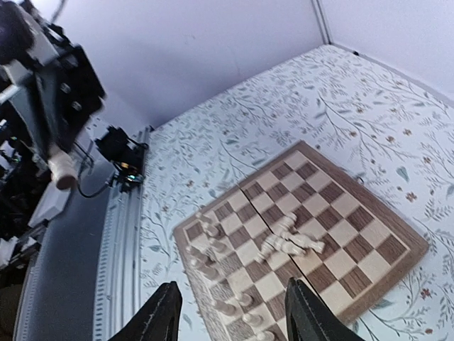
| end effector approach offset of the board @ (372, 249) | 11.9 cm |
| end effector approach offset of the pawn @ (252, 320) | 8.7 cm |
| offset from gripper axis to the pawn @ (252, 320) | 2.8 cm to the right, 18.2 cm down |
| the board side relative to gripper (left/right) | right |
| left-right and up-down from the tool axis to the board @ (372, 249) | 17.4 cm to the right, 10.5 cm down |
